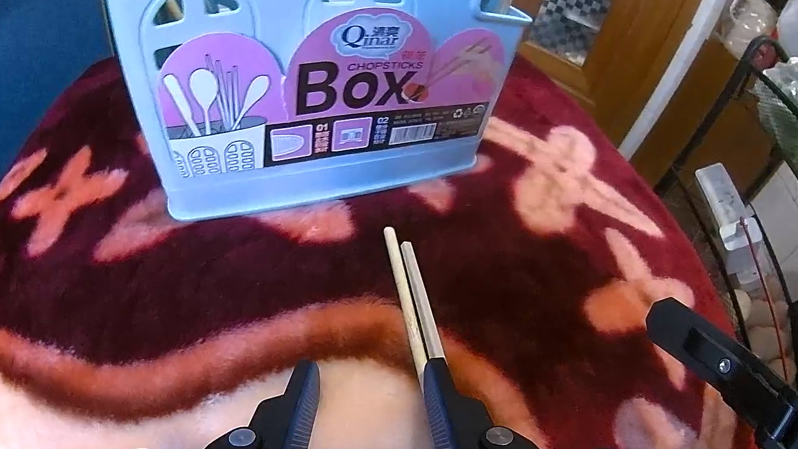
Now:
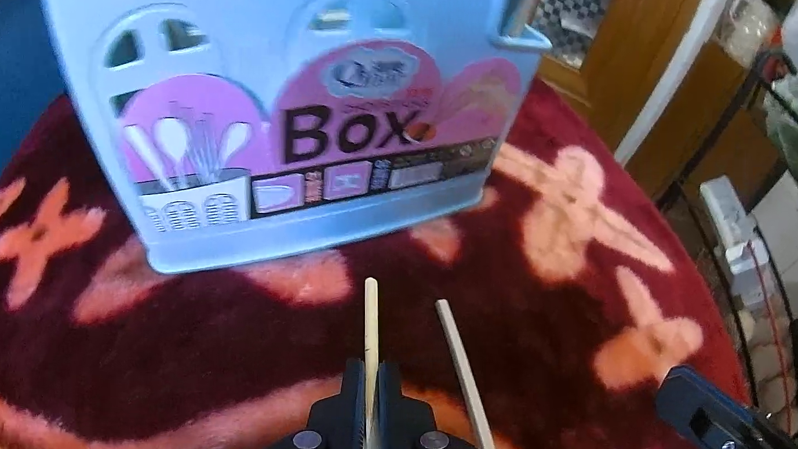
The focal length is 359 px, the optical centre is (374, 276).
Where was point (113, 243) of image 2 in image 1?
[135, 197]
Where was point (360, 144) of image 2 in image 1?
[363, 100]
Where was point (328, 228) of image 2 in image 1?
[334, 180]
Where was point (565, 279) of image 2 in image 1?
[555, 233]
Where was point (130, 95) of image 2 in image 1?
[170, 49]
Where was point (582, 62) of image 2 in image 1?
[585, 60]
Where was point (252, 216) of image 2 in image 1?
[267, 164]
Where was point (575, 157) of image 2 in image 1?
[566, 134]
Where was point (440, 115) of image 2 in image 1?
[432, 78]
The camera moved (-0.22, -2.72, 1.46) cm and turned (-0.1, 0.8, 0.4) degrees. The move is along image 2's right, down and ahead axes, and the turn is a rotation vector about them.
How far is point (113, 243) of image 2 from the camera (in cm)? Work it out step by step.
In image 1: (135, 197)
Lens distortion: too large to triangulate
Depth: about 15.4 cm
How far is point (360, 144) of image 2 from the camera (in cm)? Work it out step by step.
In image 1: (363, 100)
Lens distortion: too large to triangulate
Depth: about 12.8 cm
